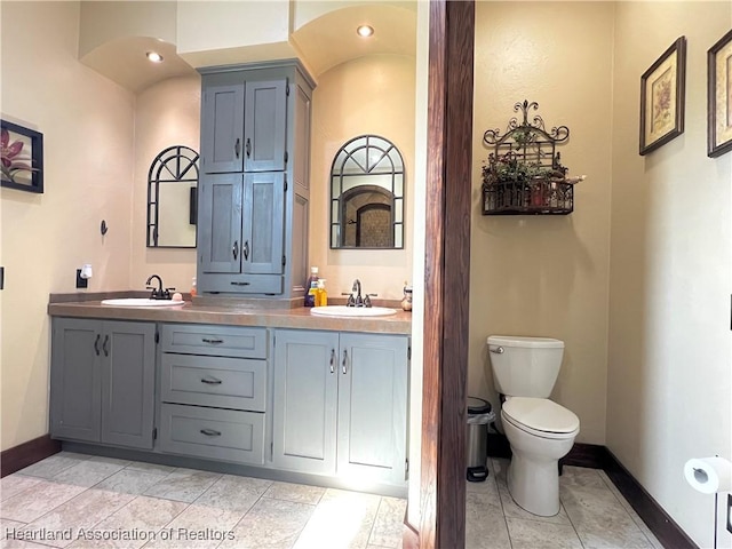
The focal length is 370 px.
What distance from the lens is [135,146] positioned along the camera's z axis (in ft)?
9.18

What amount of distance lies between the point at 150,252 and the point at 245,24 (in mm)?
1691

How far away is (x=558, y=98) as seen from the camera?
2221 mm

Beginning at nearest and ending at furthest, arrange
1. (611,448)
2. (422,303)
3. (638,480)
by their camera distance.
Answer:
(422,303) → (638,480) → (611,448)

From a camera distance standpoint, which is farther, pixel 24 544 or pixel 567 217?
pixel 567 217

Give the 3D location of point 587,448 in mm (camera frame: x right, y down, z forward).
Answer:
(1290, 1017, 2170)

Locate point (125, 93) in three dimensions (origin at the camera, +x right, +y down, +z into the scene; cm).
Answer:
(-177, -133, 273)

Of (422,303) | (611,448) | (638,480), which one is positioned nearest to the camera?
(422,303)

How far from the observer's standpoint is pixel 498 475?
207 cm

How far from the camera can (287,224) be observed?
2268mm

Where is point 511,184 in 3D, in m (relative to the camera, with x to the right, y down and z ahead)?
(0.81, -0.50, 2.06)

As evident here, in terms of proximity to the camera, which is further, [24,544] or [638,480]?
[638,480]

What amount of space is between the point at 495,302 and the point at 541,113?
46.0 inches

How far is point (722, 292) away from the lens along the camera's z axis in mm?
1273

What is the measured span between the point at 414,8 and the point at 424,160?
1.19 m

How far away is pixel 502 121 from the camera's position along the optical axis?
7.48 feet

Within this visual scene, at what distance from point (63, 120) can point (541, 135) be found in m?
2.91

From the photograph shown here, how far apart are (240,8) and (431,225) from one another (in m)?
1.86

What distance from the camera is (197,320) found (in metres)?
2.00

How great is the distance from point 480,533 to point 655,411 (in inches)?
37.0

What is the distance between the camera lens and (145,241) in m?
2.78

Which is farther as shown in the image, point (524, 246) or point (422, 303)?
point (524, 246)

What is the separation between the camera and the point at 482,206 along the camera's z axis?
226 centimetres
